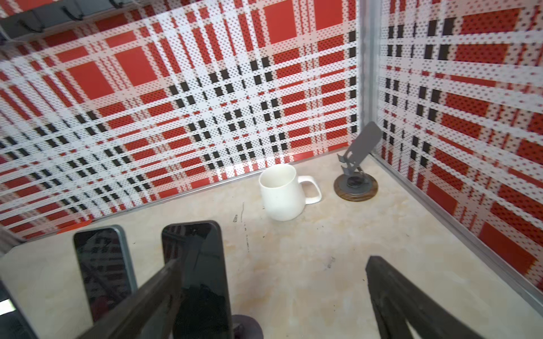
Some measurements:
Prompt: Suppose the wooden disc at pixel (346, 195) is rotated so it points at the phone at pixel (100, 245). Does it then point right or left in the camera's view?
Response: Left.

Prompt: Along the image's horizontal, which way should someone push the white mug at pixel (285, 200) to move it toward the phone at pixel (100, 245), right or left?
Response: Left.

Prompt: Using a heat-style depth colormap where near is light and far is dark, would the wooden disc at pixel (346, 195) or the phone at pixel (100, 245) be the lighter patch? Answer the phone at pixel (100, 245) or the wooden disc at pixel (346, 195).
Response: The phone.

